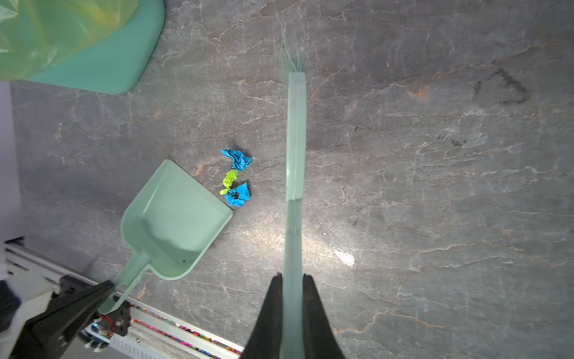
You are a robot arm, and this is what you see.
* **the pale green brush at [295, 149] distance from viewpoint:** 106 millimeters.
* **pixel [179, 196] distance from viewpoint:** 340 millimeters.
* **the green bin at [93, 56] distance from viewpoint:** 253 millimeters.
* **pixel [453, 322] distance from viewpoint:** 247 millimeters.
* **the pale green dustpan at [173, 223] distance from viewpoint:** 345 millimeters.
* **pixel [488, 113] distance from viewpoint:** 214 millimeters.
